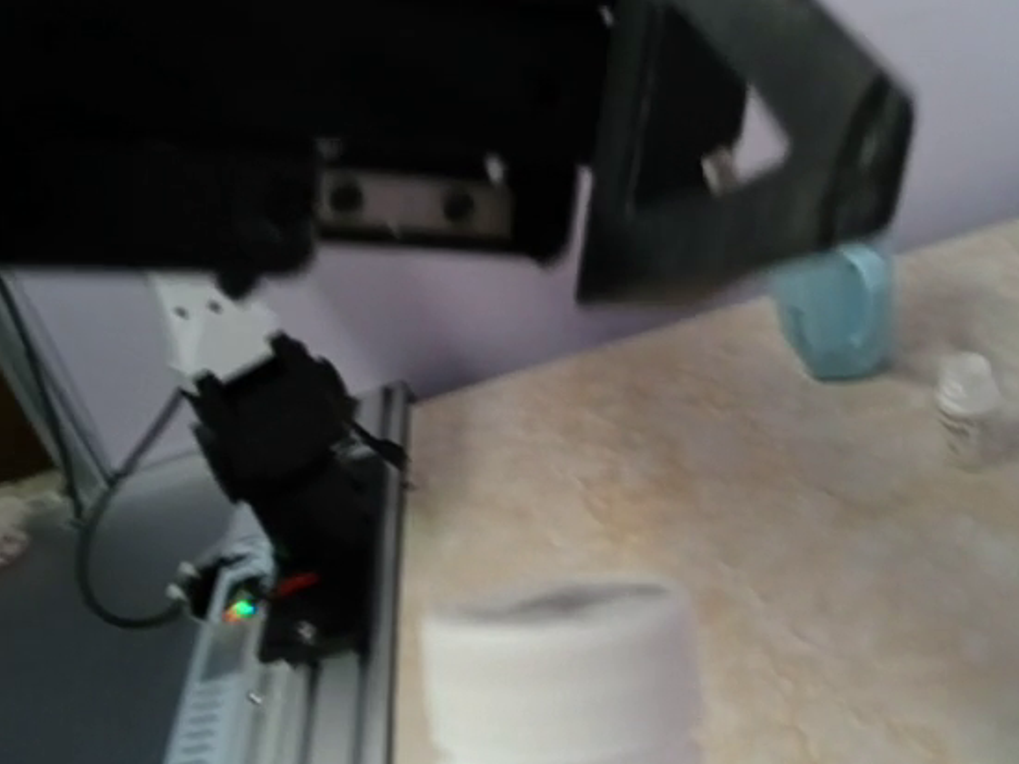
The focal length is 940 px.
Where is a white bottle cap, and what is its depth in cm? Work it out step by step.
Pixel: (969, 393)
Edges: (938, 384), (997, 384)
Apparent size = 997 − 938 = 59 px
Physical size ≈ 3.2 cm
Depth = focal length × physical size / apparent size = 940 × 3.2 / 59 = 51.0 cm
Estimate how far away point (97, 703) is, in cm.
52.5
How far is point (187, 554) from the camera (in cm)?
65.2
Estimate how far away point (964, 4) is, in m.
0.706
